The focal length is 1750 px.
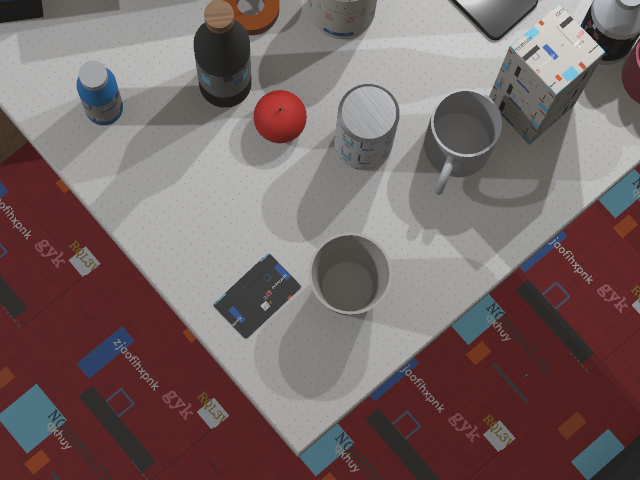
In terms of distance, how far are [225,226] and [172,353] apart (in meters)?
0.914

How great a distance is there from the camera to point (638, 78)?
193.9cm

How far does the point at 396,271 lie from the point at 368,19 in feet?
0.938

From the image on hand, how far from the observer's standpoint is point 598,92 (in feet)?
6.549

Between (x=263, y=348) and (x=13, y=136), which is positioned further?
(x=13, y=136)

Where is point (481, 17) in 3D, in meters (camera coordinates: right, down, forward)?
(0.185, -0.255, 2.003)

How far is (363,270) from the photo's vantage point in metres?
1.941

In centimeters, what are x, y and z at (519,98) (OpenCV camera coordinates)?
(21.6, -15.3, 189.3)

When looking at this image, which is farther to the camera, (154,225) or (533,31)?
(154,225)

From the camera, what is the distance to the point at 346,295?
1935mm

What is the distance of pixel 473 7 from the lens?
2005 millimetres

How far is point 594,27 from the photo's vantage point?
192.4 cm

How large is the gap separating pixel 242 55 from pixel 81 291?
1.091m

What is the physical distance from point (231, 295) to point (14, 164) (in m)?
1.058

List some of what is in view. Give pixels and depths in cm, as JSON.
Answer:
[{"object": "bottle", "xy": [222, 56], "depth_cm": 182.6}, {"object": "can", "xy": [366, 126], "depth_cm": 185.4}]

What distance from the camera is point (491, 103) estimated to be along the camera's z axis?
6.229ft

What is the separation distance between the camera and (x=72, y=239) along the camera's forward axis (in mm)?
2869

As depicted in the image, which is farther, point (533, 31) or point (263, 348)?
point (263, 348)
